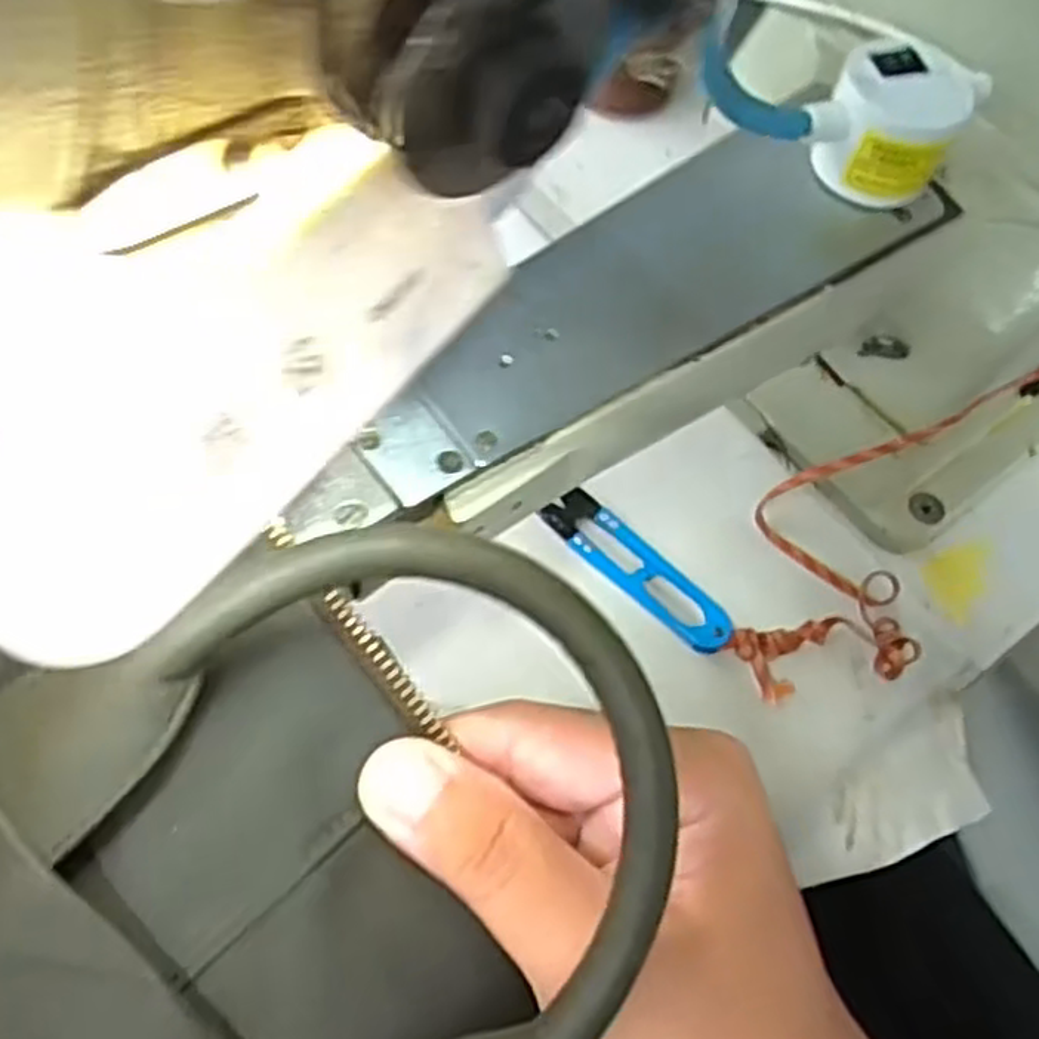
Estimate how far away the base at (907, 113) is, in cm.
28.7
